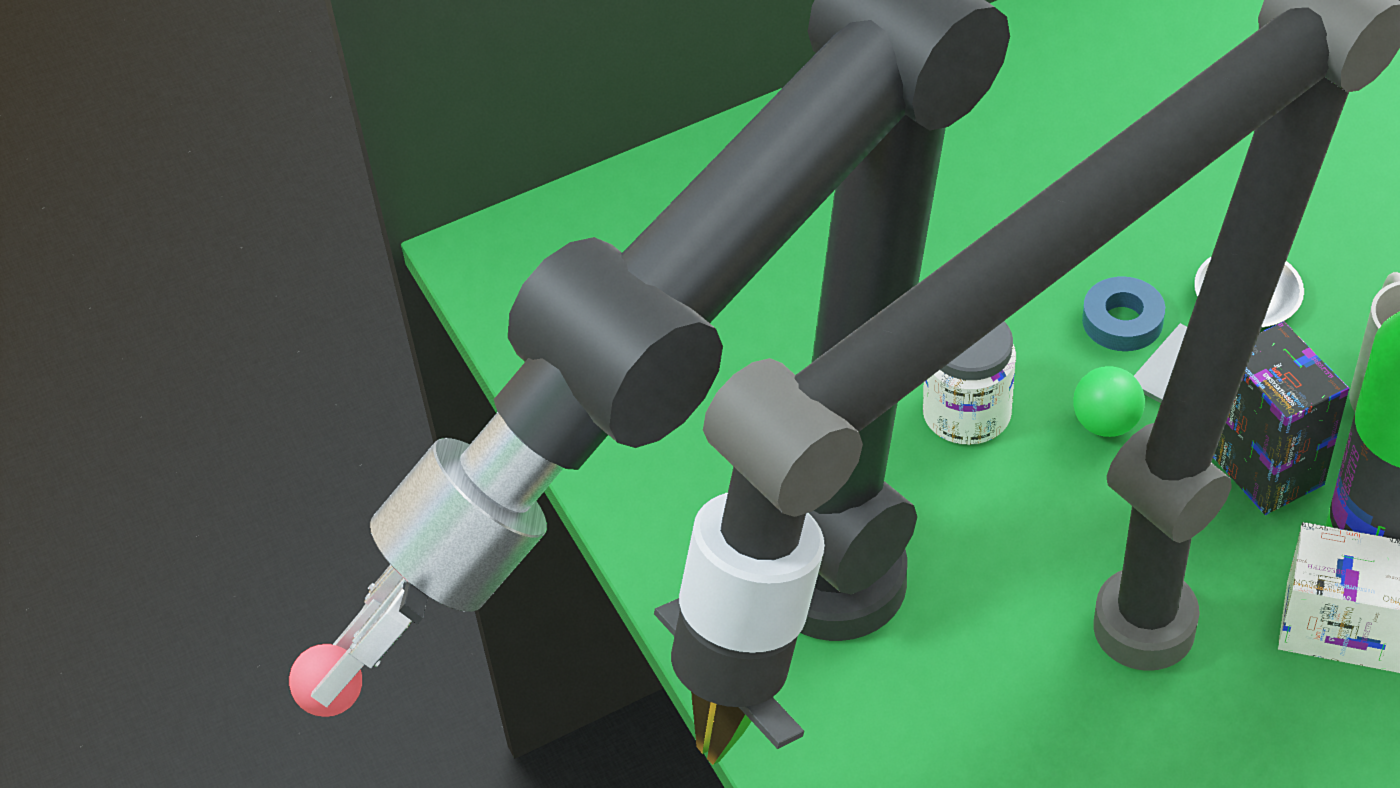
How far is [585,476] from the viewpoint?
1821mm

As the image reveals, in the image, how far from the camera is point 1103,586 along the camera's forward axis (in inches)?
66.28

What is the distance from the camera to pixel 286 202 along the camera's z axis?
3.317 m

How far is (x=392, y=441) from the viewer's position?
3.014 metres

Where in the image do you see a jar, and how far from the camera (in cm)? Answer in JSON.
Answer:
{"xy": [973, 391], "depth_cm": 175.9}

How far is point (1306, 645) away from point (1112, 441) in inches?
9.46

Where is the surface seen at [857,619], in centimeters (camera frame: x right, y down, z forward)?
(11.8, 17.0, 168.2)

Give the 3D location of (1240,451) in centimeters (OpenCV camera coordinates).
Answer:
(42.2, 4.5, 174.8)

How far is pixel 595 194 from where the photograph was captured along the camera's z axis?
2.026 metres

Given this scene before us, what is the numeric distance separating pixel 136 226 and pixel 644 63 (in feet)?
5.012

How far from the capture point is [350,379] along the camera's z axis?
3089 mm

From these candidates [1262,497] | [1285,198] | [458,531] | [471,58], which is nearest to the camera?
[458,531]

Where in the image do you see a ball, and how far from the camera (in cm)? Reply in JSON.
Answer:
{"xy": [314, 673], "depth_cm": 131.5}

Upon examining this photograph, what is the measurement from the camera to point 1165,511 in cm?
152.2

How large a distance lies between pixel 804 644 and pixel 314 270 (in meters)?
1.688

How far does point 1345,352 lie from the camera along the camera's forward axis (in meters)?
1.856

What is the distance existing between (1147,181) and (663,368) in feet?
0.938

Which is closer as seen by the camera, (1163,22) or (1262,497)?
(1262,497)
